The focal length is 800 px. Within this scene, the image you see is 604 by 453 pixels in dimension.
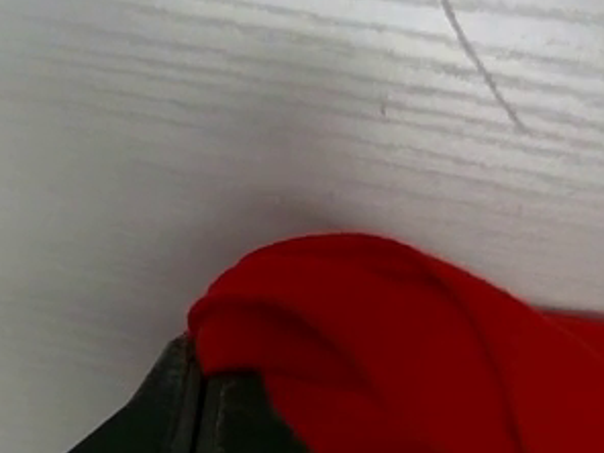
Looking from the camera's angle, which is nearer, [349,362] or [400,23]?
[349,362]

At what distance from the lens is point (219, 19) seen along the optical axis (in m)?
0.176

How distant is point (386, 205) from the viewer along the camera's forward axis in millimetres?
183

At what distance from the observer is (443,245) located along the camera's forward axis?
18.4 centimetres

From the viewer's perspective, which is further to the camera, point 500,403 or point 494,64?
point 494,64

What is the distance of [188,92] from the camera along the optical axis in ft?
0.587

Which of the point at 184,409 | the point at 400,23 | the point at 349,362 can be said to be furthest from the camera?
the point at 400,23

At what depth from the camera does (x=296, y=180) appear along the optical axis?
18.2 centimetres

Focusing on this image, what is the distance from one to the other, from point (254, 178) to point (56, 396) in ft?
0.237

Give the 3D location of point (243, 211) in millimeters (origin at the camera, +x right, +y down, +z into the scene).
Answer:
(-13, -3, 183)

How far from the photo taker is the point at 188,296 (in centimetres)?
18.6

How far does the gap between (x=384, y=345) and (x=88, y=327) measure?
0.075 meters

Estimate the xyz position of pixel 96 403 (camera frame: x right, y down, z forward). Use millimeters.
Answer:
(-50, 43, 191)

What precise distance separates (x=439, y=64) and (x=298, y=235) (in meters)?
0.048

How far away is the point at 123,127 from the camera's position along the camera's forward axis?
0.591 feet

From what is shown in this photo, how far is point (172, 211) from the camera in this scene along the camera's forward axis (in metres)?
0.183

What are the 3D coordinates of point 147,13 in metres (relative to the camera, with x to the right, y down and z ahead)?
(-0.034, -0.047, 0.176)

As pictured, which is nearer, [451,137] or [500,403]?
[500,403]

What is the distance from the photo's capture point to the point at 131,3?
0.176 metres

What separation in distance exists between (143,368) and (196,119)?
0.060m

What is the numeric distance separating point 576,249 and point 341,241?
5.3cm

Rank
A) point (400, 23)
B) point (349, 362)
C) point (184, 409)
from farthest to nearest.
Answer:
point (400, 23) → point (349, 362) → point (184, 409)

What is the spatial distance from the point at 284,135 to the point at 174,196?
0.094ft
